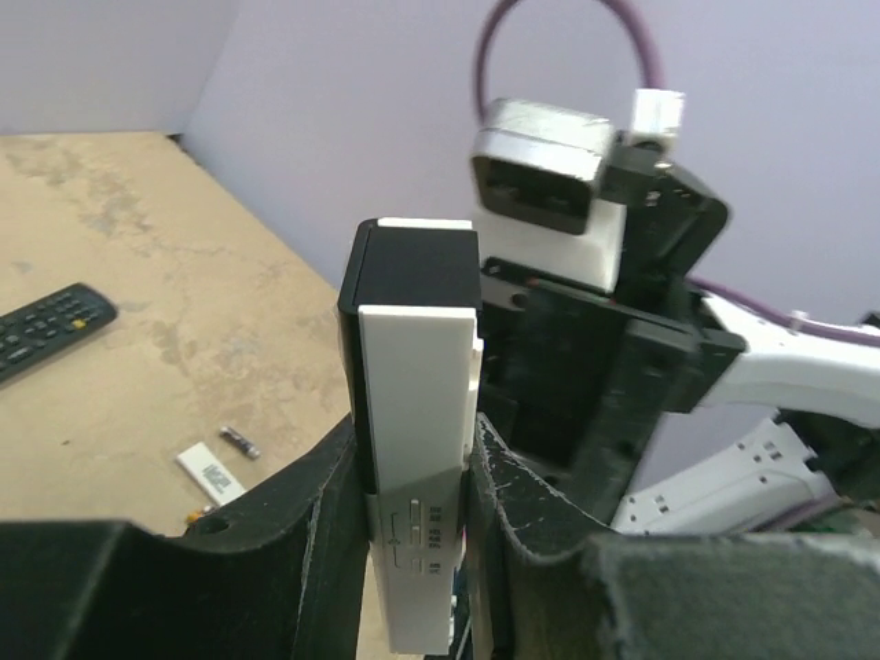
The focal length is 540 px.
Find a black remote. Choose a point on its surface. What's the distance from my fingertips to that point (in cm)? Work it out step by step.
Where the fingertips would meet: pixel (419, 422), depth ≈ 14.8 cm
Black remote: pixel (37, 330), depth ≈ 44.2 cm
Ahead = object depth - fingertip depth = 44.2 - 14.8 = 29.4 cm
Right of the fingertips ≈ -33.5 cm
Down from the fingertips ≈ -2.7 cm
Distance = √(ahead² + right² + down²) = √(29.4² + (-33.5)² + (-2.7)²) = 44.7 cm
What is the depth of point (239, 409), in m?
0.544
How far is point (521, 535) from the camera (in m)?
0.069
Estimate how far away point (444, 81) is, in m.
0.693
